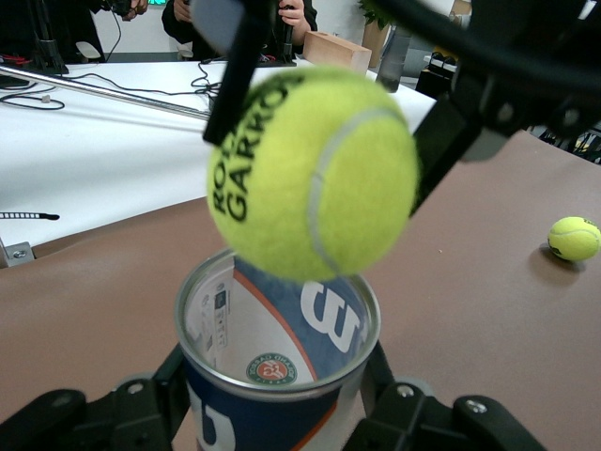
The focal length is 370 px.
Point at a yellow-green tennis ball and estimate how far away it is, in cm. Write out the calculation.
Location: (575, 237)
Edge pixels: (574, 217), (574, 260)
Size in the image = 260 − 217 = 43 px
Actual size ≈ 6.5 cm
Depth = focal length × actual size / size in the image = 370 × 6.5 / 43 = 55.9 cm
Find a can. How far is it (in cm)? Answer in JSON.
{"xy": [276, 349], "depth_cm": 18.9}
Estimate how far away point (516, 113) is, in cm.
12.4
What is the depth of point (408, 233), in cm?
54.6
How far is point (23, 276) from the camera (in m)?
0.36
